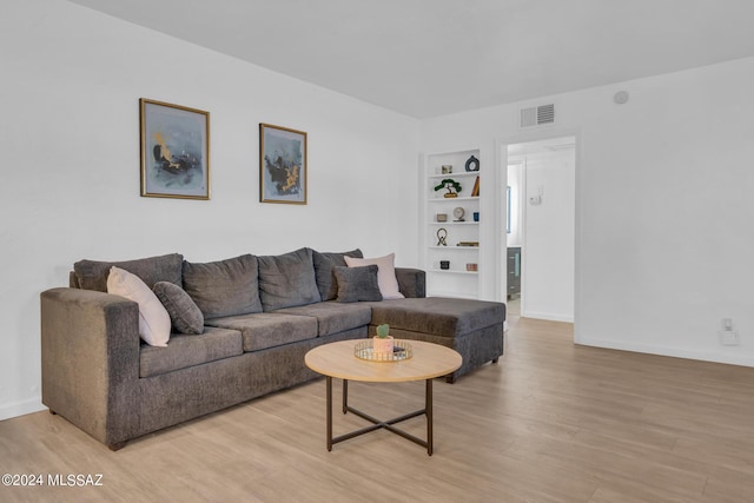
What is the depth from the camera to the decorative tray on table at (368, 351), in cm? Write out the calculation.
Edge pixels: (354, 352), (411, 351)
True size across the line of sight ≈ 30.9 cm
Size in the image = sqrt((411 - 354)^2 + (352 - 351)^2) = 57 px
Focal length ≈ 460 px
Depth = focal length * true size / size in the image = 460 * 30.9 / 57 = 249.4 cm
